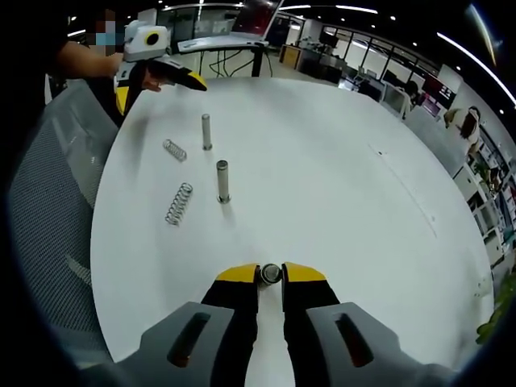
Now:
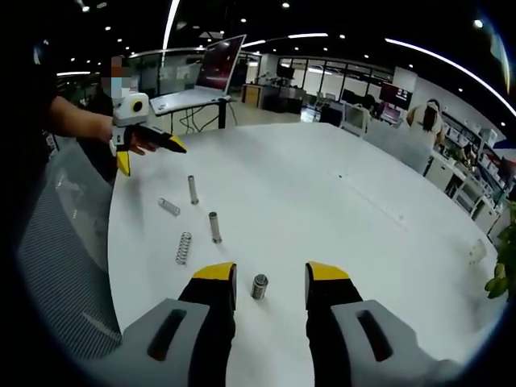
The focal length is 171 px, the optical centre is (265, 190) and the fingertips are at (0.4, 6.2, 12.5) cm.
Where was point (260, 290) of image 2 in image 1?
[267, 285]
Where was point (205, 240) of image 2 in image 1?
[210, 198]
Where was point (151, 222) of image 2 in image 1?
[150, 167]
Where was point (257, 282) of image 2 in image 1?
[265, 277]
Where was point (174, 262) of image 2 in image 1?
[164, 220]
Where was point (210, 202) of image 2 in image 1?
[224, 150]
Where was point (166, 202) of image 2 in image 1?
[172, 145]
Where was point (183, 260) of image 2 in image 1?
[176, 219]
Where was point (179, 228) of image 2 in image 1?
[180, 177]
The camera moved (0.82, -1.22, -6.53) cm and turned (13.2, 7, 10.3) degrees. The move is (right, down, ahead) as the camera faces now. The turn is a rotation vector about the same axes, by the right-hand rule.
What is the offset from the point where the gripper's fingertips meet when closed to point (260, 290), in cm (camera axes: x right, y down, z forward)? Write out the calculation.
Same point in image 1: (267, 285)
Lens distortion: too large to triangulate
Depth ≈ 16.5 cm
Right of the camera ≈ -0.6 cm
Down from the camera ≈ 11.0 cm
Offset = (right, down, depth) - fingertips = (-0.6, 11.0, 16.5) - (0.4, 6.2, 12.5) = (-1.0, 4.8, 4.0) cm
Is that point where the fingertips would close? no
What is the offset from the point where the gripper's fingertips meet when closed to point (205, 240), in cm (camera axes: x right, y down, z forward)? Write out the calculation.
Same point in image 1: (210, 198)
Lens distortion: too large to triangulate
Depth ≈ 25.0 cm
Right of the camera ≈ -9.4 cm
Down from the camera ≈ 7.9 cm
Offset = (right, down, depth) - fingertips = (-9.4, 7.9, 25.0) - (0.4, 6.2, 12.5) = (-9.8, 1.7, 12.5) cm
Is that point where the fingertips would close? no
